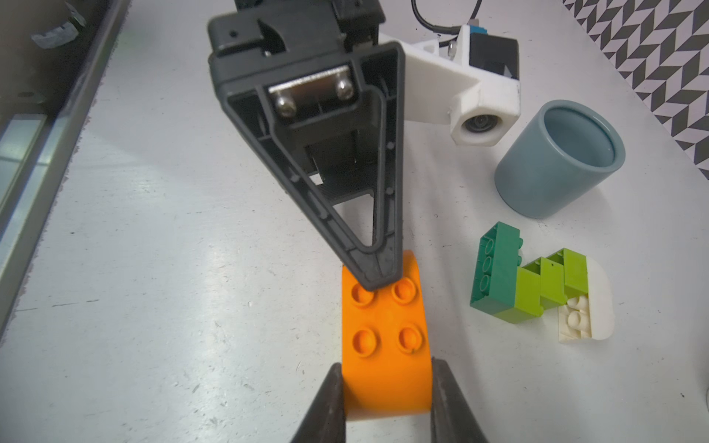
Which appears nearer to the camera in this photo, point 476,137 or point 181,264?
point 476,137

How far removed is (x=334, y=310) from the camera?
0.185m

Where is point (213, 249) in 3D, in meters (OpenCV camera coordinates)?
(-0.120, 0.014, 0.190)

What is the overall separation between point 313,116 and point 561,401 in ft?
0.800

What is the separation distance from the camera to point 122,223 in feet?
0.617

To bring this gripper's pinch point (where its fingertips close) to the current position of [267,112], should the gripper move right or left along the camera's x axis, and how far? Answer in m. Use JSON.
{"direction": "left", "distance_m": 0.040}

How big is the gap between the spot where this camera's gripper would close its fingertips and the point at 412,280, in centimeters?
3.5

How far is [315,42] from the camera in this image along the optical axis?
8.8 cm

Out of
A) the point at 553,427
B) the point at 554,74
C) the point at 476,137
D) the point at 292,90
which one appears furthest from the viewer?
the point at 554,74

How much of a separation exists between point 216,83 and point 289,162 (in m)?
0.034

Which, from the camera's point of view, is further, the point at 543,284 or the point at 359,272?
the point at 543,284

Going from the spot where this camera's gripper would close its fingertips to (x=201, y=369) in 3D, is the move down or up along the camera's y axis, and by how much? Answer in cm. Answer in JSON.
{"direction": "down", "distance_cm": 3.2}

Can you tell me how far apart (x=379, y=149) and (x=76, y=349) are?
216 millimetres

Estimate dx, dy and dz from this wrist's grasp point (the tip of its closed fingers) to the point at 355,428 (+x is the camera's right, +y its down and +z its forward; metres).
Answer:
(-0.014, 0.066, 0.062)

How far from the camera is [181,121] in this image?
236 mm

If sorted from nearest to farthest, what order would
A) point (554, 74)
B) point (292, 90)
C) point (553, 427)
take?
point (292, 90)
point (553, 427)
point (554, 74)

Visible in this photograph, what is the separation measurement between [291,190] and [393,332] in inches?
2.32

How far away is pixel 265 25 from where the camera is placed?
9.0cm

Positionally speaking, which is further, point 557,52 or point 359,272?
point 557,52

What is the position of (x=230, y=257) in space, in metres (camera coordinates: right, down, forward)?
(-0.106, 0.020, 0.190)

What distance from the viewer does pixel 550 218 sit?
0.256 meters

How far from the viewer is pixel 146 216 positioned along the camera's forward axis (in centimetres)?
19.3

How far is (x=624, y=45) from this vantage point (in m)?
0.407

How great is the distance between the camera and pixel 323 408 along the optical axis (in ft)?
0.225

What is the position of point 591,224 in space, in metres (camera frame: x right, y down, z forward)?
(0.235, -0.007, 0.263)

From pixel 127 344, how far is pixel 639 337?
0.395 meters

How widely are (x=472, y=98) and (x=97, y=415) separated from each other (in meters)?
0.264
